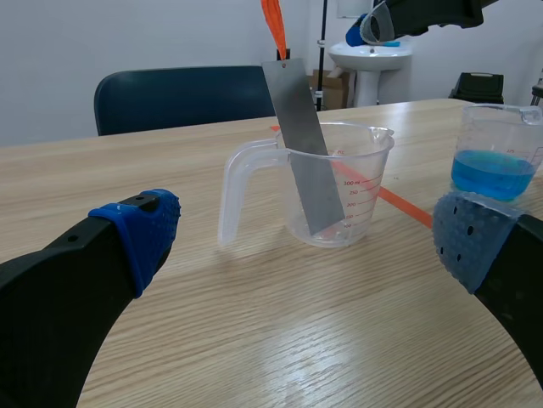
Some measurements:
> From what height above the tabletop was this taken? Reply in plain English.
It's 6.7 inches up.
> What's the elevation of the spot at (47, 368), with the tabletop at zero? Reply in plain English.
Its height is 4.4 inches.
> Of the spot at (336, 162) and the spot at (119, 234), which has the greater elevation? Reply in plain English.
The spot at (119, 234) is higher.
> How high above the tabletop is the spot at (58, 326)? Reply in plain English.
It's 4.6 inches up.
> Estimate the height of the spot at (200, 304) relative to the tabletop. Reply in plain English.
Its height is 0.0 inches.
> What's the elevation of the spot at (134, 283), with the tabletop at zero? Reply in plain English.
Its height is 4.1 inches.
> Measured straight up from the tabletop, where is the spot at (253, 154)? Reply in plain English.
Its height is 3.2 inches.
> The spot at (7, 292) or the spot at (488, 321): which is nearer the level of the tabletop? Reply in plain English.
It's the spot at (488, 321).
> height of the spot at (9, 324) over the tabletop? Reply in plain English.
Its height is 4.9 inches.
